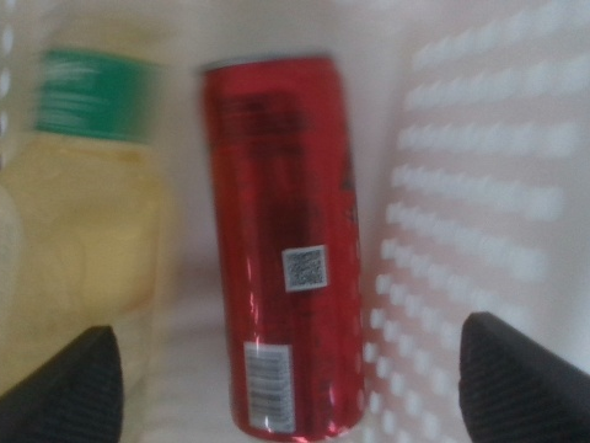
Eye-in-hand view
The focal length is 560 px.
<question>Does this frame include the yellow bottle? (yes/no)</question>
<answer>yes</answer>
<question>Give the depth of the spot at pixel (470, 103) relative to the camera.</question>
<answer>about 22.8 cm</answer>
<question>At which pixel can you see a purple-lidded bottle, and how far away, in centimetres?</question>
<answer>I'd need a view that shows the purple-lidded bottle, and this one doesn't.</answer>
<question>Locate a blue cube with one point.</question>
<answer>I can't see the blue cube here.</answer>
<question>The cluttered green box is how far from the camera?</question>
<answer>I can't tell, because I don't see any cluttered green box.</answer>
